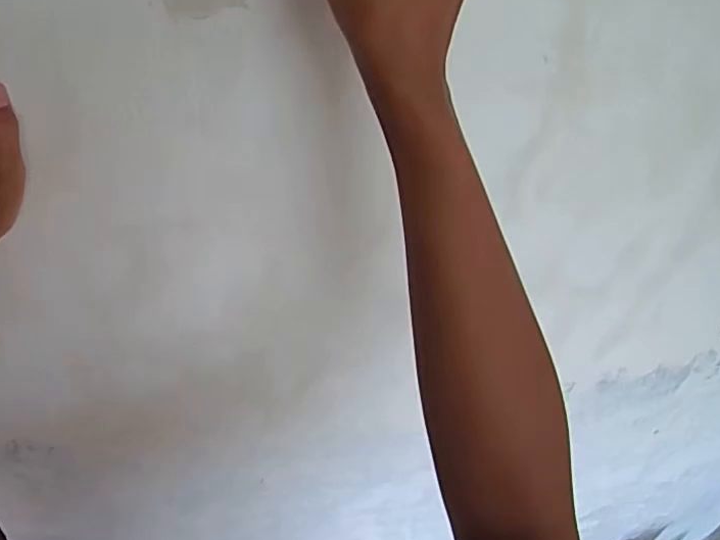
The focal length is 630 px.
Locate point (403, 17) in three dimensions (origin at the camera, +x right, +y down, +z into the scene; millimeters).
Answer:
(26, -115, 278)

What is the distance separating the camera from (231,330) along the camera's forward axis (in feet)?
1.627

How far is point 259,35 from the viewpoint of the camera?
356 millimetres

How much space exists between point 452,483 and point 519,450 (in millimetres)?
46

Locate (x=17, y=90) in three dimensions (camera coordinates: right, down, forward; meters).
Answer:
(-0.201, -0.110, 0.325)

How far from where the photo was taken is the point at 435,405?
13.46 inches

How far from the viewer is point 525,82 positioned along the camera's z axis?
43.3cm

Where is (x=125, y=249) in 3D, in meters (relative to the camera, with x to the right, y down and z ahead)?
(-0.165, -0.014, 0.421)

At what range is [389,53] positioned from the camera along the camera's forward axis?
0.285 meters

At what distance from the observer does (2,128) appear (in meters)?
0.321

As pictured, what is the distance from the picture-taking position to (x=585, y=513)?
3.303 feet

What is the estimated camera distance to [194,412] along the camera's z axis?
55.1 centimetres

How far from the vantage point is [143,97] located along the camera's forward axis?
14.07 inches
